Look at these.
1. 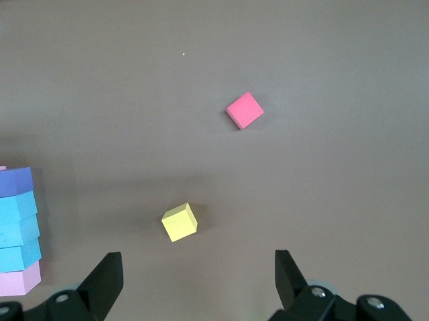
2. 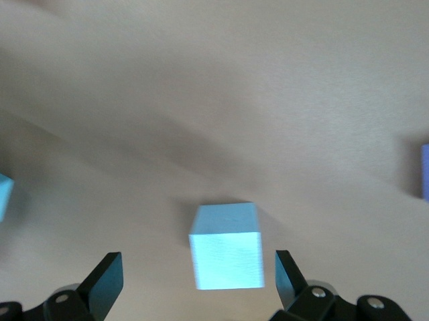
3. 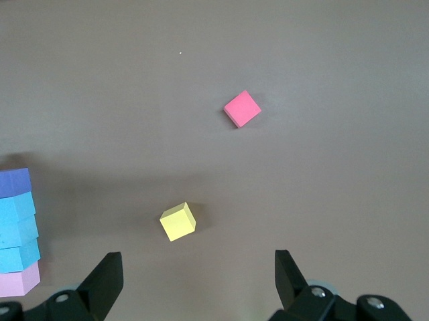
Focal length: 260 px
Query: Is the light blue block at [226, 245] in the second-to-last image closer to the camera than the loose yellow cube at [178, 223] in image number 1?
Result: Yes.
